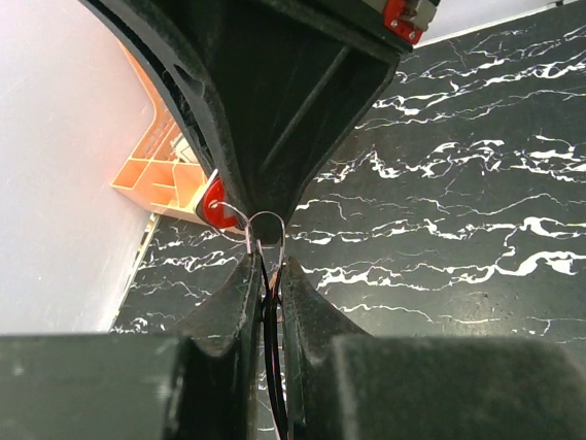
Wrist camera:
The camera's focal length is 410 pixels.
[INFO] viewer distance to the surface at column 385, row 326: 43.2 cm.
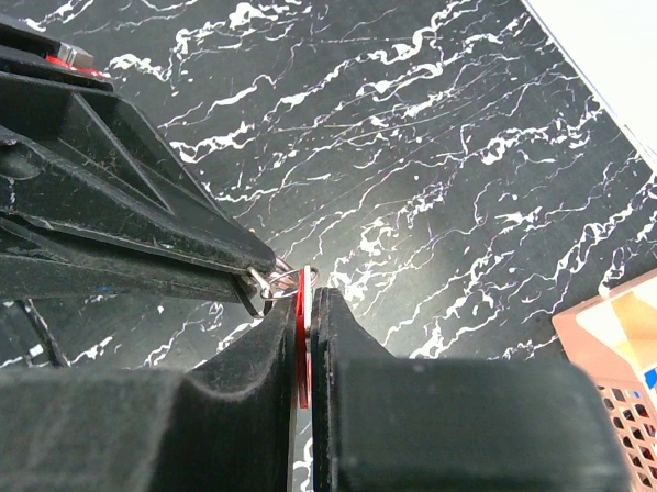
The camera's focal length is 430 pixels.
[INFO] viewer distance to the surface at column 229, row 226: 14.7 cm.
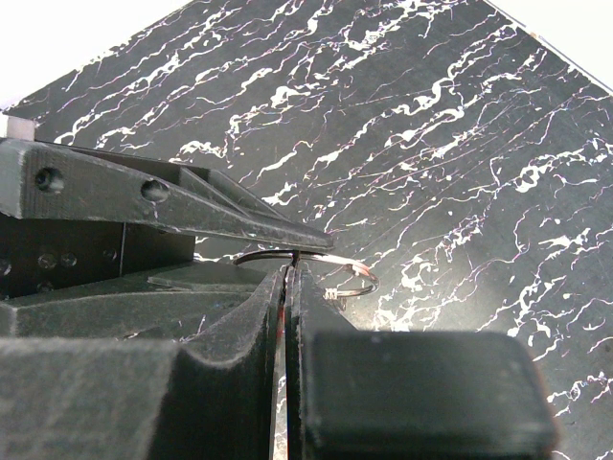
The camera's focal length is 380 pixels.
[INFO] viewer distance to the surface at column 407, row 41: 55.9 cm.
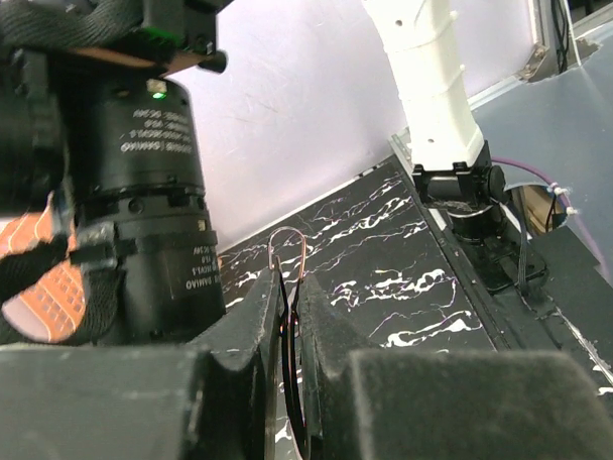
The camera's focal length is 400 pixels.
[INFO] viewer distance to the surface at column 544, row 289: 44.1 cm.
